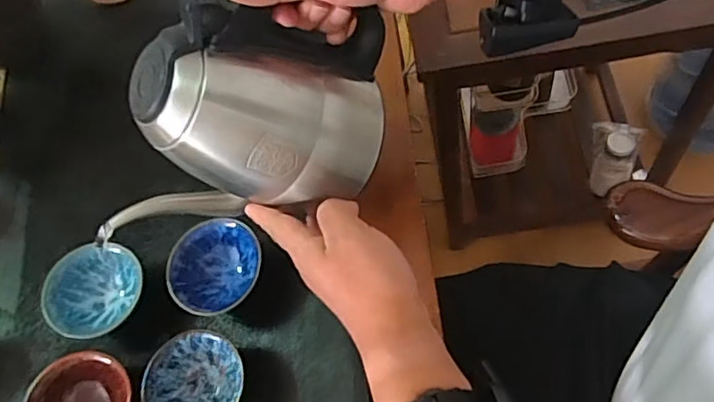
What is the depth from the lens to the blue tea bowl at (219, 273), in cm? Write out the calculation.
Opposite edges: (214, 218), (214, 316)
Real size parallel to the image plane ≈ 8.9 cm
Apparent size = 316 − 218 = 98 px
Focal length ≈ 560 px
Depth = focal length × real size / apparent size = 560 × 8.9 / 98 = 50.9 cm
